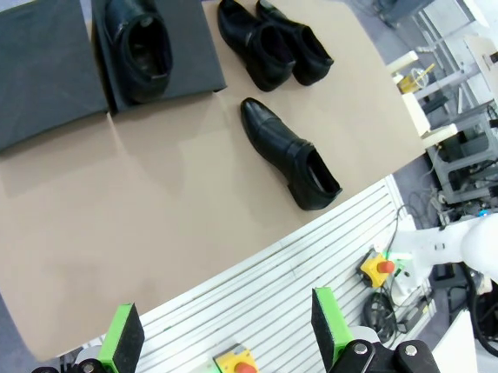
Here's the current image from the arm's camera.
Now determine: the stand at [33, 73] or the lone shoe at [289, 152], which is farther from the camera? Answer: It would be the lone shoe.
